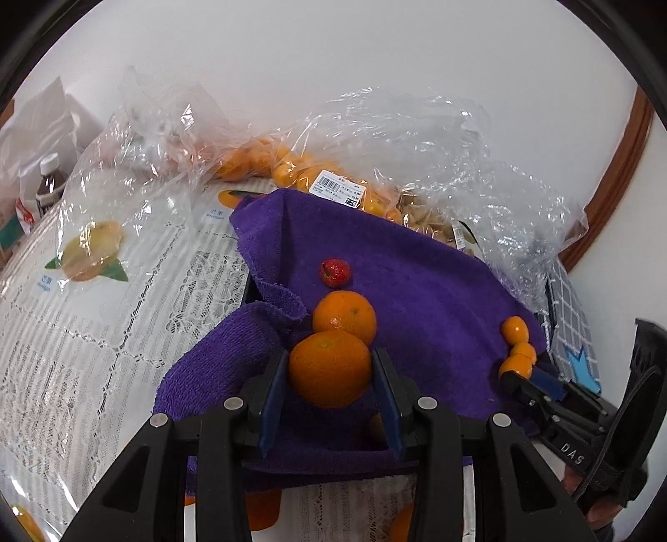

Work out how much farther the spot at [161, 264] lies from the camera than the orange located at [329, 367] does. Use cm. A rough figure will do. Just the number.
6

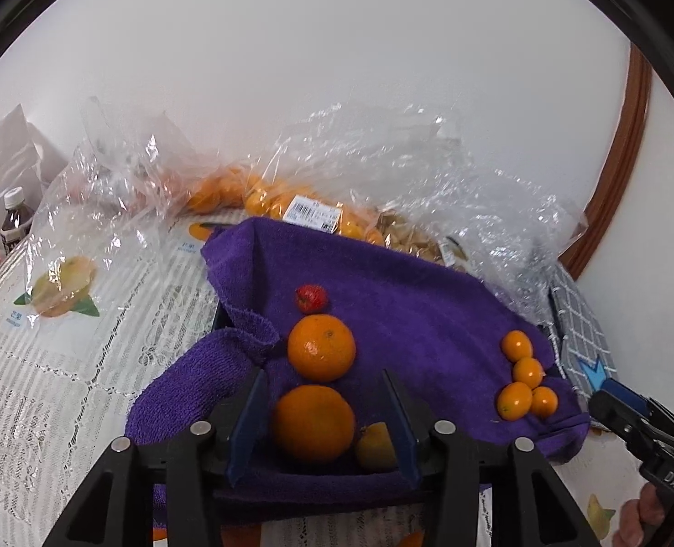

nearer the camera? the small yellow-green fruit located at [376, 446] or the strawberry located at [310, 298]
small yellow-green fruit

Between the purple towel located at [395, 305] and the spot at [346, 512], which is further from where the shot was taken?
purple towel located at [395, 305]

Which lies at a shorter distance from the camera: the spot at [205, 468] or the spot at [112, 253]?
spot at [205, 468]

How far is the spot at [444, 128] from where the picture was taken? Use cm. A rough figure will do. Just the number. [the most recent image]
38

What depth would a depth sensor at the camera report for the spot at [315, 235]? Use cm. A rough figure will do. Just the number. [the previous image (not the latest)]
22

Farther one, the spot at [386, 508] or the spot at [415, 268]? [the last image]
spot at [415, 268]

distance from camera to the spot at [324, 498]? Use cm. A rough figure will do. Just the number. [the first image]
10

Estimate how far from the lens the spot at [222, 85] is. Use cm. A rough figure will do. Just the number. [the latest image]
30

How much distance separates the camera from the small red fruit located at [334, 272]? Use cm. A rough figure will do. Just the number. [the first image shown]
19

